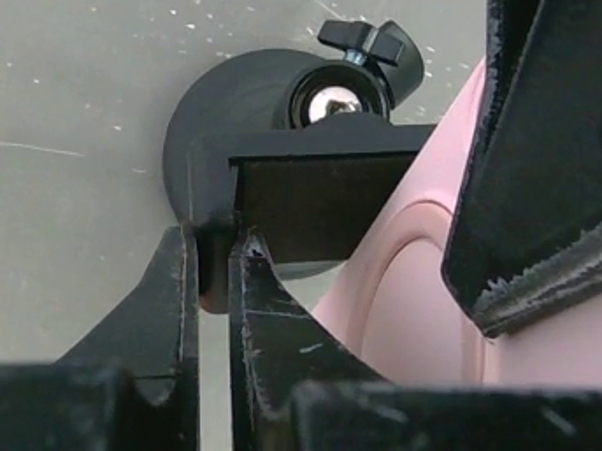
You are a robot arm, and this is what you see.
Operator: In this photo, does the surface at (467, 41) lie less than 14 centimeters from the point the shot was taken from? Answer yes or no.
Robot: no
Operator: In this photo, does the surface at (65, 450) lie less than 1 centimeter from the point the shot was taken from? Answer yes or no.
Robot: no
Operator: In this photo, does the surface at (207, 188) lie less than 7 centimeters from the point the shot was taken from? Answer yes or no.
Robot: no
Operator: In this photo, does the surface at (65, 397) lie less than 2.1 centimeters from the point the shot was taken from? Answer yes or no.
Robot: no
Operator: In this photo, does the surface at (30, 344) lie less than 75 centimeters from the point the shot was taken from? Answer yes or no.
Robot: yes
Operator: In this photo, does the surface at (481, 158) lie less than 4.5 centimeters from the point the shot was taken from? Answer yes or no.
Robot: no
